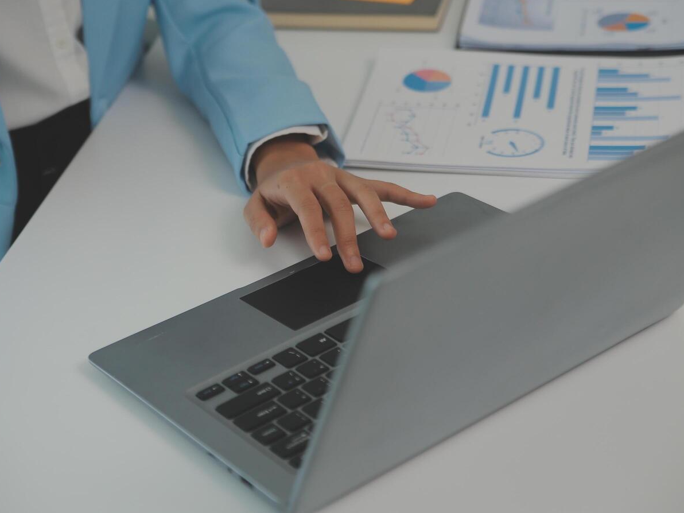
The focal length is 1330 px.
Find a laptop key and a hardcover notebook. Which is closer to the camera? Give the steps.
Laptop key: pixel (248, 401), depth ≈ 83.0 cm
Hardcover notebook: pixel (349, 10), depth ≈ 129.9 cm
Depths: 83.0 < 129.9
Answer: laptop key
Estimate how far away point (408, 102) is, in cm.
113.7
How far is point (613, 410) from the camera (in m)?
0.84
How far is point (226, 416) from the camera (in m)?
0.83
